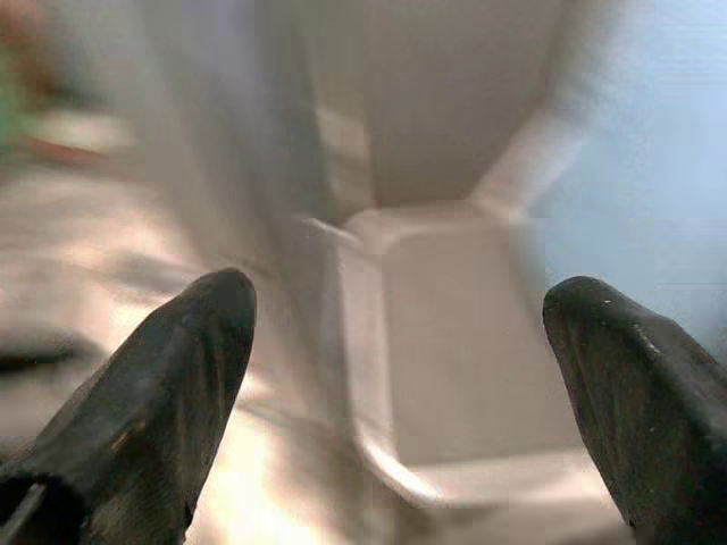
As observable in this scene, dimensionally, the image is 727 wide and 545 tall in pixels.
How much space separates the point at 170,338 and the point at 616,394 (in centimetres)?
7.1

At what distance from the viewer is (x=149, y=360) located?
6.4cm

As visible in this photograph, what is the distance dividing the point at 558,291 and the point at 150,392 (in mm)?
79

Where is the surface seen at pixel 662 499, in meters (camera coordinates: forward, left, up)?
(0.064, -0.042, -0.033)

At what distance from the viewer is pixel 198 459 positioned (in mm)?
71

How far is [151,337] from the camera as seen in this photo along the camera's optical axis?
68mm

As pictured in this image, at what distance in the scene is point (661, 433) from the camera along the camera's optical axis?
0.06 meters

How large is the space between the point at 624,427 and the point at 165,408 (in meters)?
0.07

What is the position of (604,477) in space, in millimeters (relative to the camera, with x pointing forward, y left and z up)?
(80, -42, -37)

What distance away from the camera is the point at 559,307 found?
9.6 centimetres

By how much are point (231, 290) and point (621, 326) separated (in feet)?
0.23

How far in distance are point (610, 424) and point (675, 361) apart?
0.02 meters

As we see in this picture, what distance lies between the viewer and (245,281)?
0.327 feet

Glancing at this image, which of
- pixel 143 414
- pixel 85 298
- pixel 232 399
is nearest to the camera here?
pixel 143 414

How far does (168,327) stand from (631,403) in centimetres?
7.2

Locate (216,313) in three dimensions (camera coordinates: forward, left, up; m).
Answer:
(0.079, 0.026, -0.008)

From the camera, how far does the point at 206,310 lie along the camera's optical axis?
0.253 feet

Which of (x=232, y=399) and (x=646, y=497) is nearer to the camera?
(x=646, y=497)

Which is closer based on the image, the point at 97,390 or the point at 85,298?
the point at 97,390

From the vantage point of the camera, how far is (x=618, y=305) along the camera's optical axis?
8.0 centimetres

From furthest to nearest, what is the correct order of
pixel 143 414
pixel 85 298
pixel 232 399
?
pixel 85 298 > pixel 232 399 > pixel 143 414

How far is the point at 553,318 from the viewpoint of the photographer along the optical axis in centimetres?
9.9

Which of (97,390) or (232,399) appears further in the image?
(232,399)
